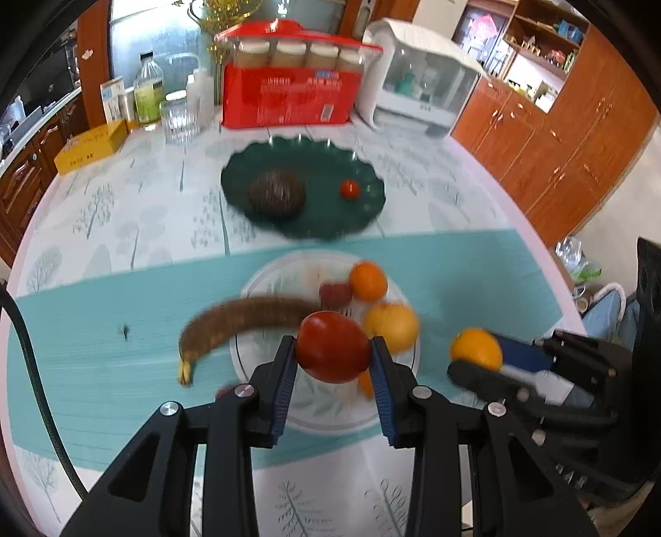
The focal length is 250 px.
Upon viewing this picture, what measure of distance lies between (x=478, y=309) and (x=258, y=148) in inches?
16.68

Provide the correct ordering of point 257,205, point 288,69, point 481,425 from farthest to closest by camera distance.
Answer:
point 288,69 → point 257,205 → point 481,425

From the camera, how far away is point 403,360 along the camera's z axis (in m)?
0.257

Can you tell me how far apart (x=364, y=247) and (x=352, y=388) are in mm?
178

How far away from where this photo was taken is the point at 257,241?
298 millimetres

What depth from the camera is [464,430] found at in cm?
6.2

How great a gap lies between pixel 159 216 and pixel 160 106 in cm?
25.4

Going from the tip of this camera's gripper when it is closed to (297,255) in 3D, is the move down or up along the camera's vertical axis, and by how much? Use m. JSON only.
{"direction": "up", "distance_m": 0.064}

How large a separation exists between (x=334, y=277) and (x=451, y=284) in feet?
0.561

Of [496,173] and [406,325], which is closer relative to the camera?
[406,325]

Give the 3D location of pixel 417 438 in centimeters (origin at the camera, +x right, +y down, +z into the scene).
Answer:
(2.8, 5.0, 6.6)

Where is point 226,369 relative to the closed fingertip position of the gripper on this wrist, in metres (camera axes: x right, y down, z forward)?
(-0.096, 0.050, 0.084)

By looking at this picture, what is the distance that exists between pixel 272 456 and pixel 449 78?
2.511 ft

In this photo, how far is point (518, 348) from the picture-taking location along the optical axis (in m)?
0.123

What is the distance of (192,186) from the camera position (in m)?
0.325

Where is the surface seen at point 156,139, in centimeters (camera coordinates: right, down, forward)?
(-36.4, -29.7, 38.2)

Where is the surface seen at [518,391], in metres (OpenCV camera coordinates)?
(0.093, 0.054, 0.090)

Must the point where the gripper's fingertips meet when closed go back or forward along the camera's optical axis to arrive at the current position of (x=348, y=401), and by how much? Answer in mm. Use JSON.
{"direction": "forward", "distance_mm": 93}

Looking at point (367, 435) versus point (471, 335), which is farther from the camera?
point (367, 435)

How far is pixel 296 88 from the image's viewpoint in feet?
1.255

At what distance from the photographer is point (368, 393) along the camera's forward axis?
0.213 m

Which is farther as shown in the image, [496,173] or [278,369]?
[496,173]

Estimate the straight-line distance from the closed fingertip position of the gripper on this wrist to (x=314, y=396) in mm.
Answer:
117

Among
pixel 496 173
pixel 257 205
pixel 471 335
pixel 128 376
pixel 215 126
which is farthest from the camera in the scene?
pixel 496 173

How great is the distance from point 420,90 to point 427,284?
0.477 meters

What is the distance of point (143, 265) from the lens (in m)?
0.246

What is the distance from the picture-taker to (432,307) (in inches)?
11.85
